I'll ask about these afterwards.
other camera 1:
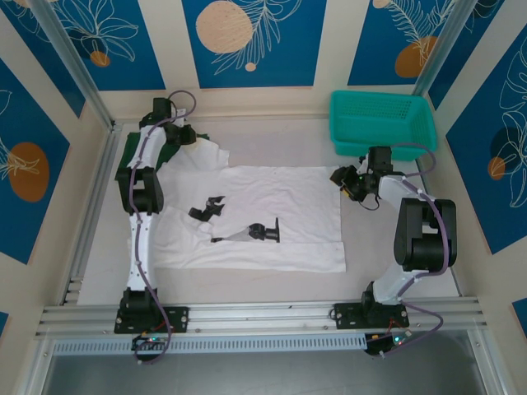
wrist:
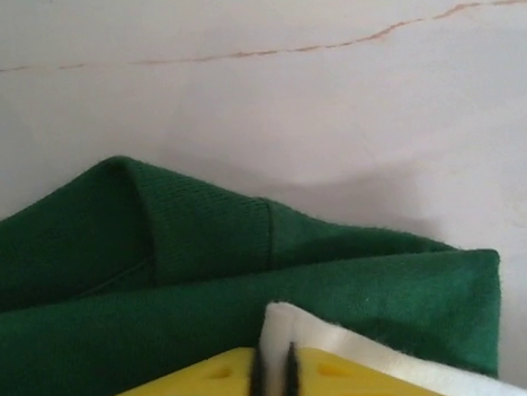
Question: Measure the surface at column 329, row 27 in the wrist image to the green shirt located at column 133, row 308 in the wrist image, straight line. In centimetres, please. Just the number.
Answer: 8.9

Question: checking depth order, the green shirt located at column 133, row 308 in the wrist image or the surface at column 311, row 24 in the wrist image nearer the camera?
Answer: green shirt located at column 133, row 308 in the wrist image

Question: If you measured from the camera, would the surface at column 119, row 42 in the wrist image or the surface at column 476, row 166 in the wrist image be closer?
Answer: surface at column 119, row 42 in the wrist image

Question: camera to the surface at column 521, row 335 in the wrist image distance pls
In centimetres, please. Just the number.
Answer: 13.0

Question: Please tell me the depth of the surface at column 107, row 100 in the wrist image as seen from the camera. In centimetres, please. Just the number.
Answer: 10.1

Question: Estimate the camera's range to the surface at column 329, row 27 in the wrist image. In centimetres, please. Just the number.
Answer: 12.1

